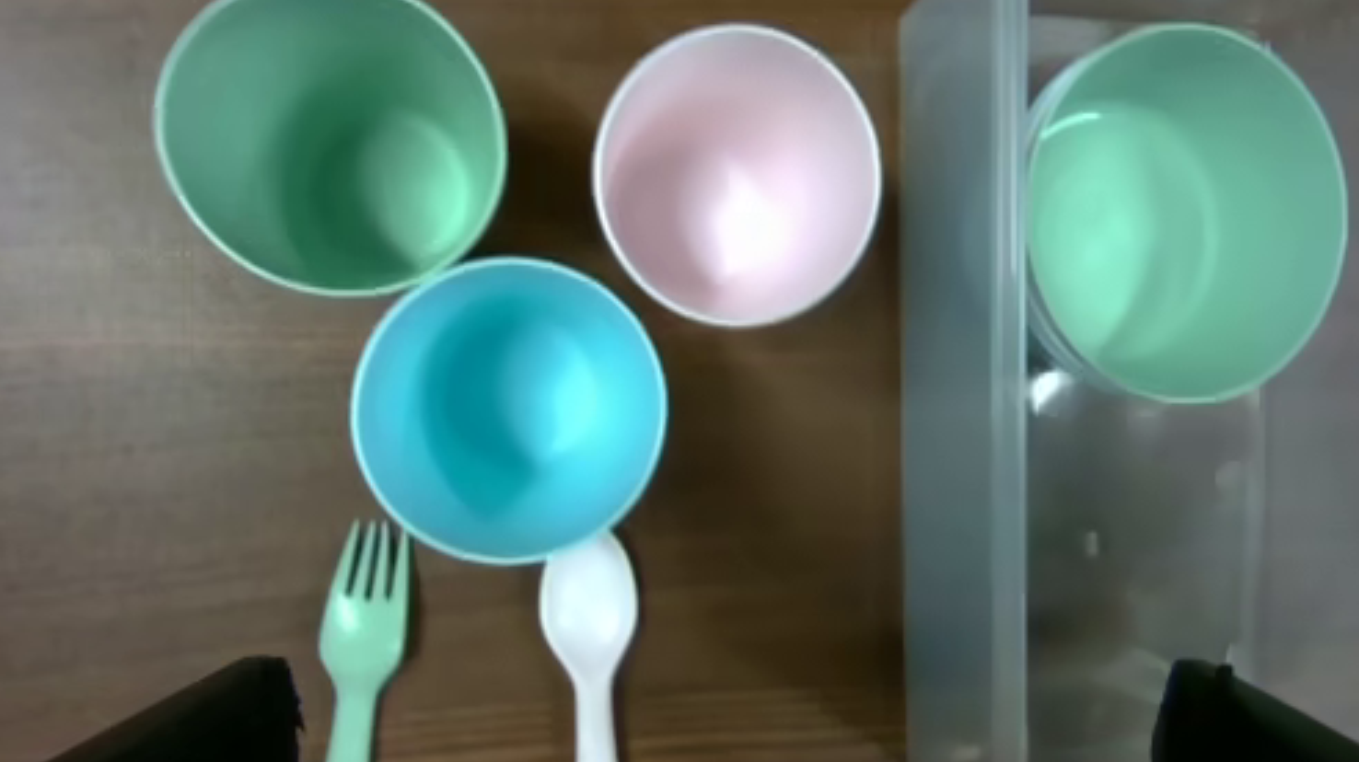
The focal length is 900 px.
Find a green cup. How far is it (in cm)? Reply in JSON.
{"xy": [1186, 233], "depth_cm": 33.2}
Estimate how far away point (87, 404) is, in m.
0.276
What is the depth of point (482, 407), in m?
0.298
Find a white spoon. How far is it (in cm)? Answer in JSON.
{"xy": [592, 586], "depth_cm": 30.7}
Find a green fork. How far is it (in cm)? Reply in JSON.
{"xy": [377, 572], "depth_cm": 29.4}
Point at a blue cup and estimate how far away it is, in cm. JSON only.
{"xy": [512, 387], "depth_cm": 30.0}
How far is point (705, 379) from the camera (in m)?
0.318
